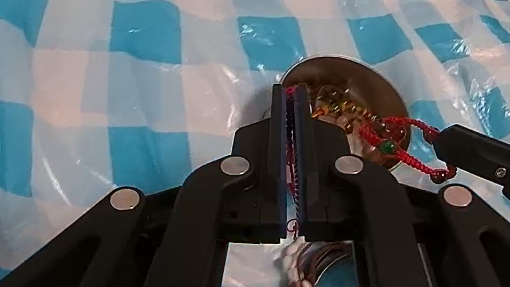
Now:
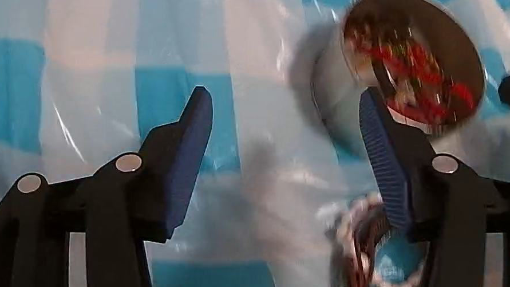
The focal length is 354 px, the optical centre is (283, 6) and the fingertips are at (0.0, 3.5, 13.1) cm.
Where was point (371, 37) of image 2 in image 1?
[311, 96]
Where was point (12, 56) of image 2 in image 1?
[5, 115]
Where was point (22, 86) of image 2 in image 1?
[14, 141]
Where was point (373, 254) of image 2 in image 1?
[315, 280]
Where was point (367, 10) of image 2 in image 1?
[308, 72]
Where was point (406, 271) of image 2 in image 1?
out of view
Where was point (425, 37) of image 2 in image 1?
[361, 95]
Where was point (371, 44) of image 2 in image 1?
[311, 102]
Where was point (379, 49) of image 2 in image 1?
[316, 107]
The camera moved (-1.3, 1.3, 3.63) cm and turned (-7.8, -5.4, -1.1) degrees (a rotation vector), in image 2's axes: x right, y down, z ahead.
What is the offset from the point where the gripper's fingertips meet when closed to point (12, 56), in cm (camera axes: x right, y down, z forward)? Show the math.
In image 1: (5, 115)
Lens distortion: too large to triangulate
Estimated depth ≈ 13.6 cm
Right of the camera ≈ -13.4 cm
Down from the camera ≈ 2.5 cm
From the fingertips = (right, down, depth) - fingertips = (-13.4, 2.5, 13.6) - (0.0, 3.5, 13.1) = (-13.4, -1.0, 0.5) cm
Is that point where the fingertips would close? no
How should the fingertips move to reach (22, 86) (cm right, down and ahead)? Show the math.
In image 1: (14, 141)
Lens distortion: too large to triangulate
Estimated depth ≈ 13.4 cm
Right of the camera ≈ -12.7 cm
Down from the camera ≈ 3.9 cm
From the fingertips = (right, down, depth) - fingertips = (-12.7, 3.9, 13.4) - (0.0, 3.5, 13.1) = (-12.7, 0.4, 0.3) cm
Is that point where the fingertips would close? no
